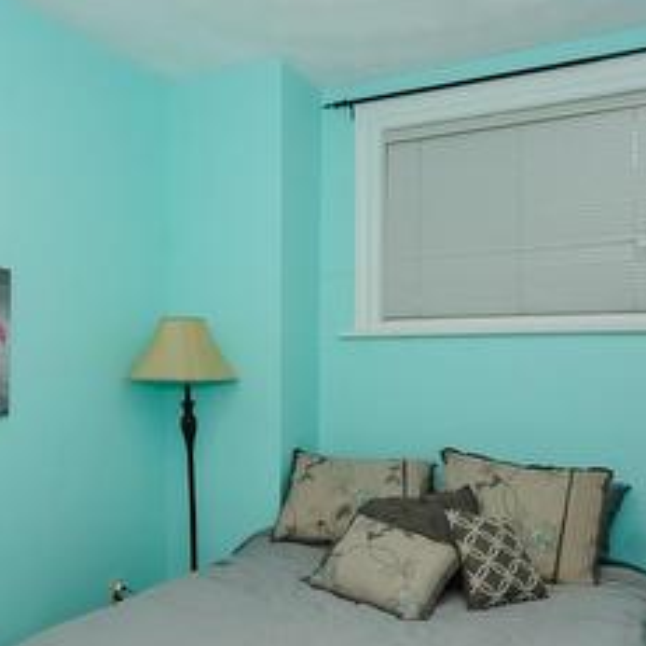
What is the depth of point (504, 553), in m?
2.092
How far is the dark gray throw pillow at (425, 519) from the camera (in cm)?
225.7
